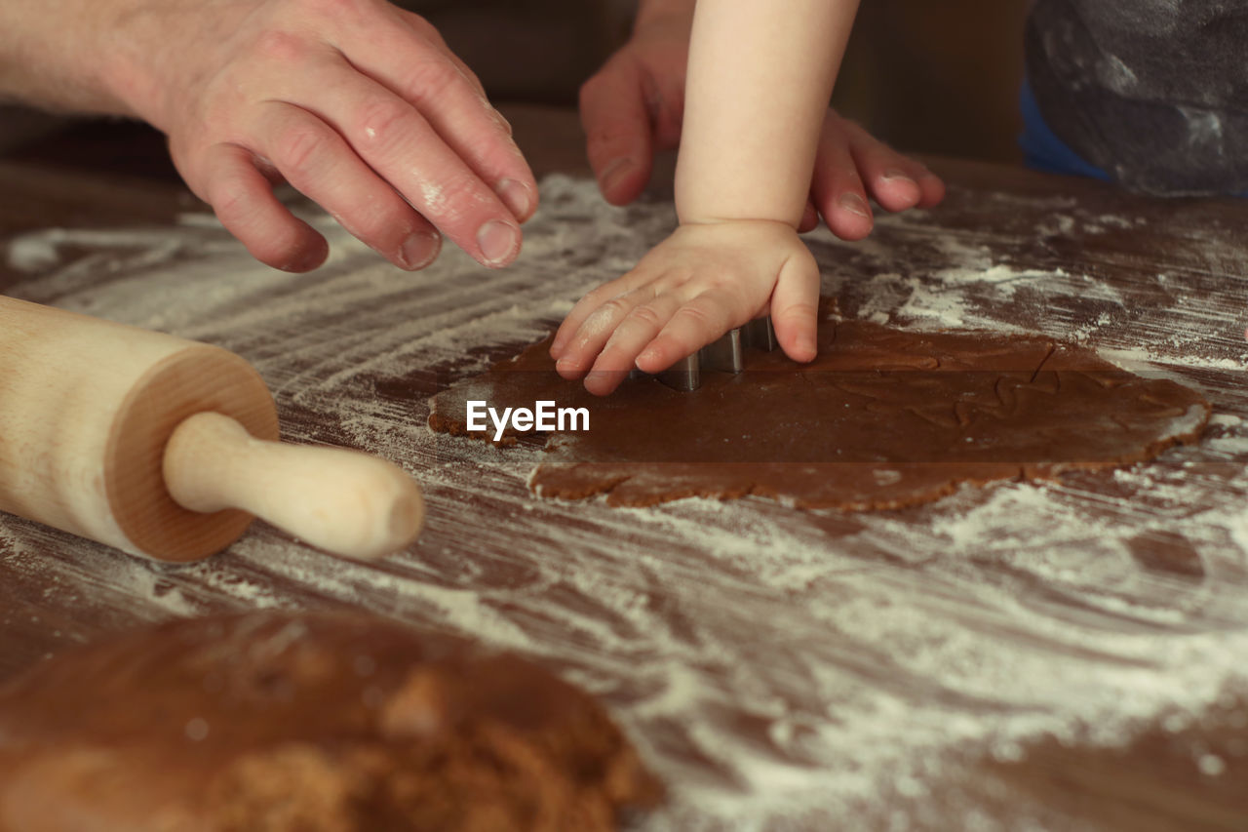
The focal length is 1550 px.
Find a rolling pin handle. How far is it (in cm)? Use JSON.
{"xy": [293, 488], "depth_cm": 47.0}
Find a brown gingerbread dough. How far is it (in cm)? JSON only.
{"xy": [847, 418], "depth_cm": 55.8}
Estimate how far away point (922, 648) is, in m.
0.46
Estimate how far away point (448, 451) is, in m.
0.57
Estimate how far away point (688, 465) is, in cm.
54.1
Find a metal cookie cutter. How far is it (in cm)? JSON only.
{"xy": [718, 355], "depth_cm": 60.9}
